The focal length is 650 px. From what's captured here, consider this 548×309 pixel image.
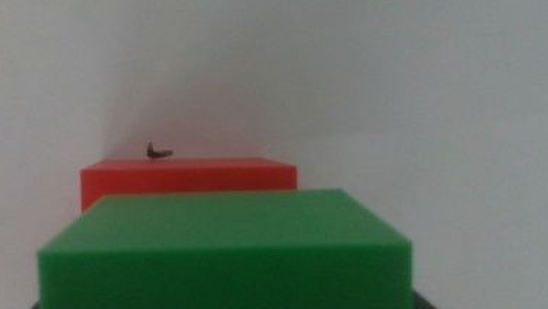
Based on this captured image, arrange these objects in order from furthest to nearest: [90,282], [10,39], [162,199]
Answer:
[10,39] > [162,199] > [90,282]

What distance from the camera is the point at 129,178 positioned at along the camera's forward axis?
151 millimetres

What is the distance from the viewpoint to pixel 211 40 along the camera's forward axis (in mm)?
185

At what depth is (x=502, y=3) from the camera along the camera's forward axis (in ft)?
0.650

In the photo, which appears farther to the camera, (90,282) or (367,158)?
(367,158)

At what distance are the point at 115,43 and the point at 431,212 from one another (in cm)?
10.4

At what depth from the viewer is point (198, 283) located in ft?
0.270

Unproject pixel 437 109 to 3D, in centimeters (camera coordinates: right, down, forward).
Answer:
(4.8, -1.3, 19.6)

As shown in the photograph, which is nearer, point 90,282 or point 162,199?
point 90,282

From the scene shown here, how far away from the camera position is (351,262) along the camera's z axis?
86mm

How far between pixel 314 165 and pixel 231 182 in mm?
41

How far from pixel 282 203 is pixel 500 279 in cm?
10.5

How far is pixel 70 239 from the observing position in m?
0.091

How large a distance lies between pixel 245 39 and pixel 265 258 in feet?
0.370

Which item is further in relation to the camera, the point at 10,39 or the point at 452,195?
the point at 452,195

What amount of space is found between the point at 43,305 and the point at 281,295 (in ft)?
0.102

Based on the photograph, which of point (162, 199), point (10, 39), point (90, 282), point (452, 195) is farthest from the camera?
point (452, 195)

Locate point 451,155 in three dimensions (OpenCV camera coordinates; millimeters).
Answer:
(52, 0, 197)

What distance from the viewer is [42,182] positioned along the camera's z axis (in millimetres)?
178

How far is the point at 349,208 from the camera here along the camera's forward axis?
4.84 inches

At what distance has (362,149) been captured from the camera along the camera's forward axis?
7.59 inches

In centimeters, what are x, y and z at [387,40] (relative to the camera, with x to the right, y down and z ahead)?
(3.3, -3.3, 19.3)

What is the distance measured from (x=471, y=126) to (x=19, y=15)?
13.4 centimetres
